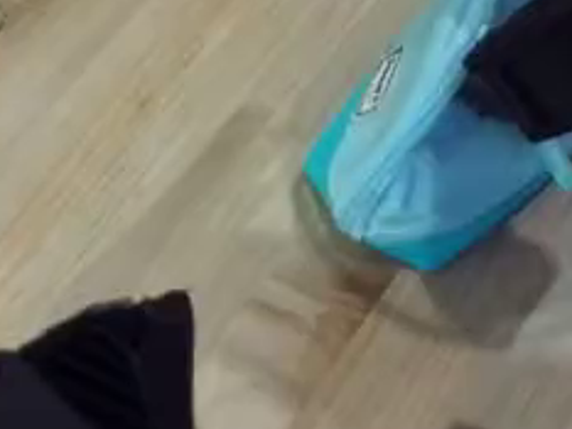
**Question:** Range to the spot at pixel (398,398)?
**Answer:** Approx. 37.1cm

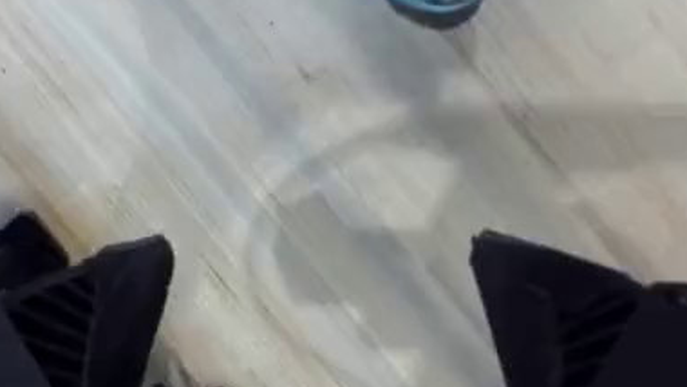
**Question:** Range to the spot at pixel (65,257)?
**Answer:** Approx. 42.8cm

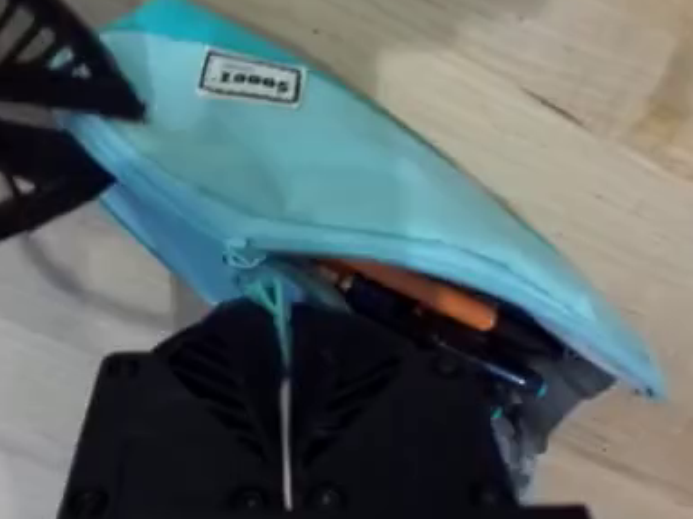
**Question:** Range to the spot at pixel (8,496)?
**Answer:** Approx. 29.7cm

